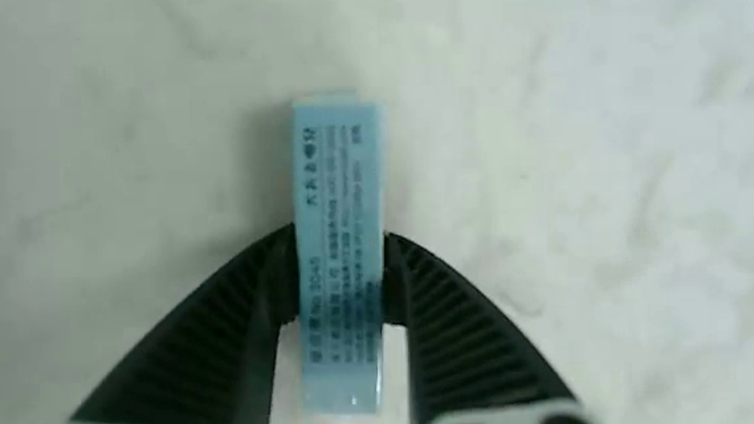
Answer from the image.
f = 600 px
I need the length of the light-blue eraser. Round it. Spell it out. seven centimetres
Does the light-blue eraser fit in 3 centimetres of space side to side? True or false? true
